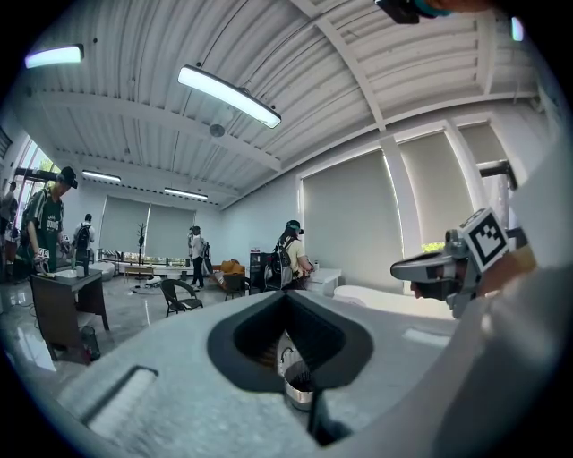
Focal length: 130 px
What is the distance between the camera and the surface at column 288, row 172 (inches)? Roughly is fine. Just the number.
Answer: 114
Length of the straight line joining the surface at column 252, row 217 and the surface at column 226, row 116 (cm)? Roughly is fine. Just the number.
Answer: 267
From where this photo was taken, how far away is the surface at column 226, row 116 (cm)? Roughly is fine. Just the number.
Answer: 130
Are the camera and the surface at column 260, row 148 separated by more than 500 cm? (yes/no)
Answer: no
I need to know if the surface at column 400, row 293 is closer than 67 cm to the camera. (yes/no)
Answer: no
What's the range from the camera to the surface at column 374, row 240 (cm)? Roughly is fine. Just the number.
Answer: 168
